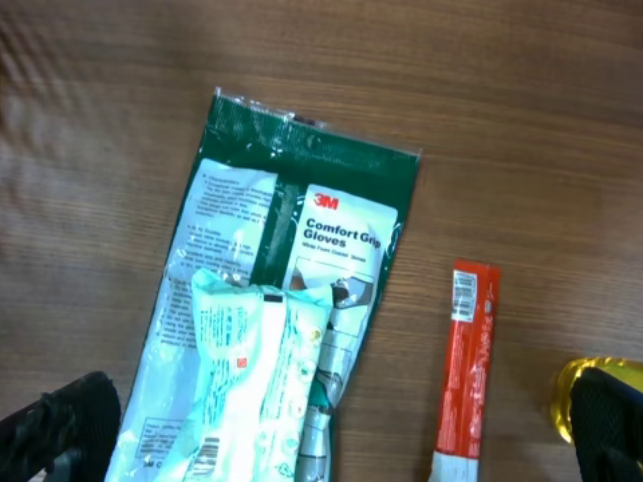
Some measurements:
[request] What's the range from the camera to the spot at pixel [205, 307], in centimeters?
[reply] Roughly 23.8 cm from the viewpoint.
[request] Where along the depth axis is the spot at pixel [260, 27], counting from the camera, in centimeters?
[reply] Roughly 30.2 cm.
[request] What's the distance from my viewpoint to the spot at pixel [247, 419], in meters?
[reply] The spot at pixel [247, 419] sits about 0.236 m away.
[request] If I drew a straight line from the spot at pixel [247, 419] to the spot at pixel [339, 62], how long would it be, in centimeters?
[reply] My estimate is 23.6 cm.
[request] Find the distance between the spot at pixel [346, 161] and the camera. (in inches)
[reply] Close to 11.3 in.
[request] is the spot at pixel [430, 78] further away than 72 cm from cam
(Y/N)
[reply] N
